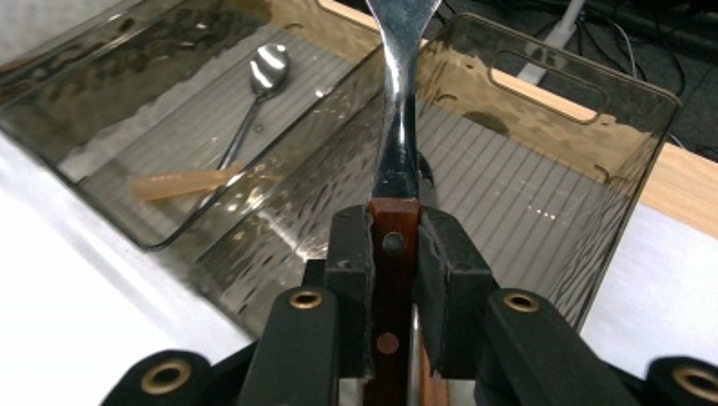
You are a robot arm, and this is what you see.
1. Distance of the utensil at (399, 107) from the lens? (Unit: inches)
3.3
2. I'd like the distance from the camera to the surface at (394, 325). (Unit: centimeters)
8.6
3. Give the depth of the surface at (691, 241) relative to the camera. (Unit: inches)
10.6
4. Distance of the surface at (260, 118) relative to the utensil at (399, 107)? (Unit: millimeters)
267
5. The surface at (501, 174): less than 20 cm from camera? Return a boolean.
false
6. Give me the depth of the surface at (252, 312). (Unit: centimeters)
24.4
